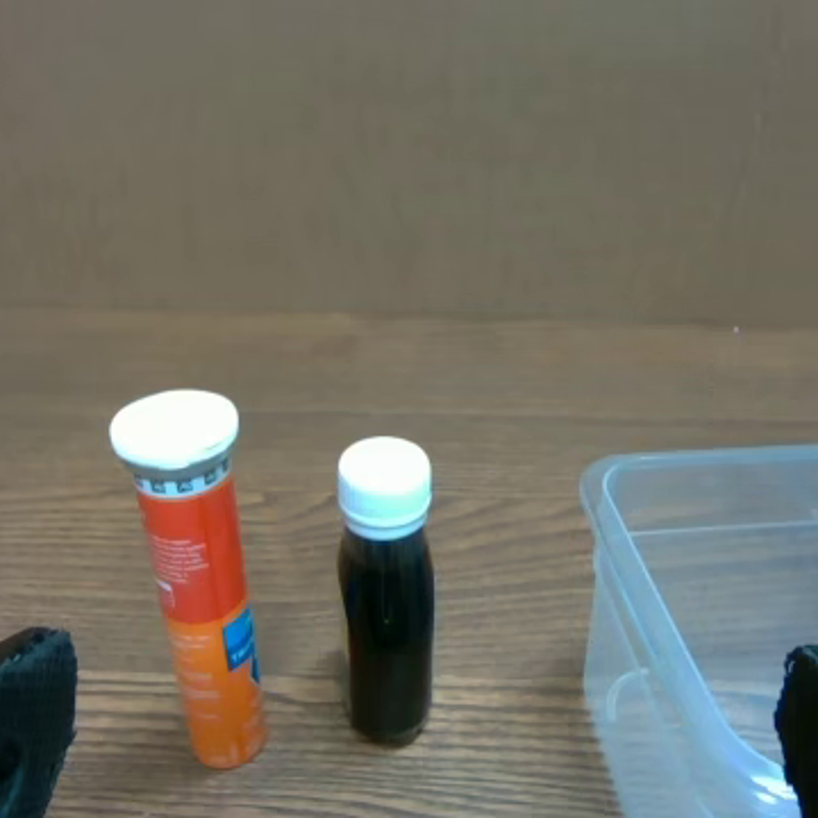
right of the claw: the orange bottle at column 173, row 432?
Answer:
No
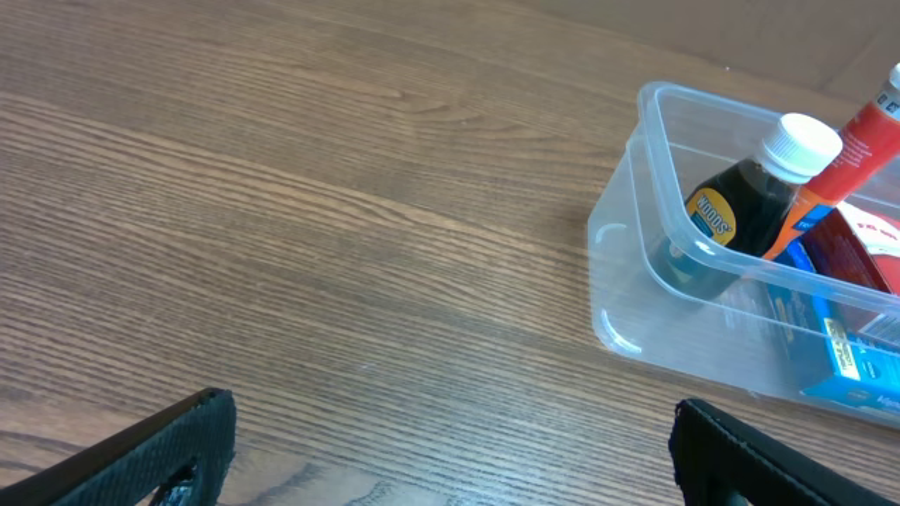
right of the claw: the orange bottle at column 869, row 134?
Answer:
Yes
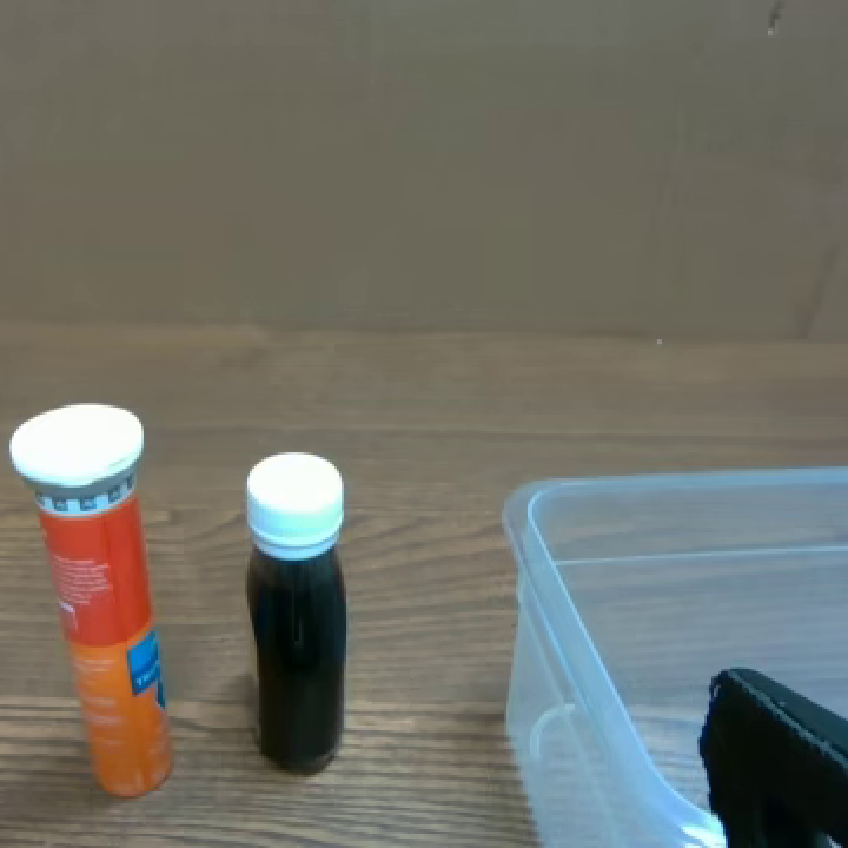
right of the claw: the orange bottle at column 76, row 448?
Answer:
No
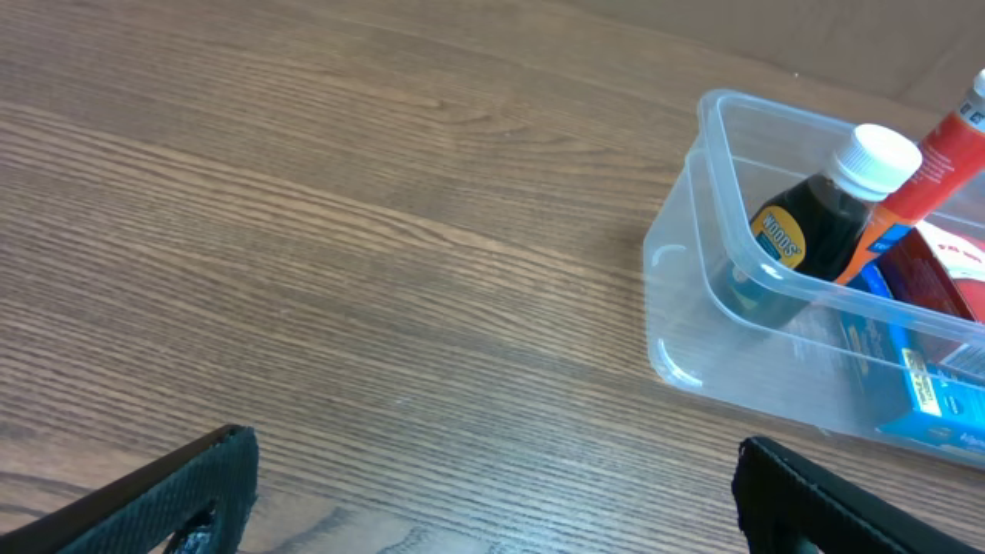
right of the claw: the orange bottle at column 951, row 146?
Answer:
Yes
